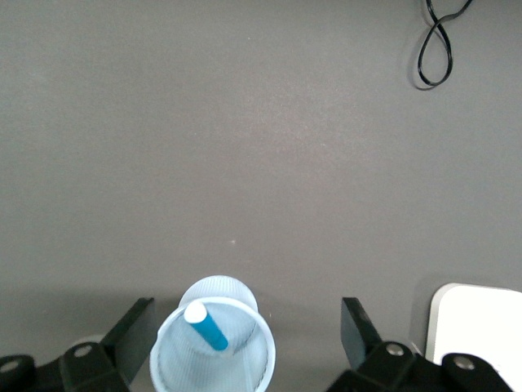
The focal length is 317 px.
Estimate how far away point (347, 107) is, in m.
0.338
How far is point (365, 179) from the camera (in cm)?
34.0
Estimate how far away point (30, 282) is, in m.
0.302
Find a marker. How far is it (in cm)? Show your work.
Pixel: (205, 326)
Endpoints: (198, 333), (215, 321)
Span in pixels = sqrt((215 - 198)^2 + (333 - 321)^2) = 21 px
Real span: about 1.5 cm
Distance from the camera = focal length * real span / span in pixels = 317 * 1.5 / 21 = 22.6 cm
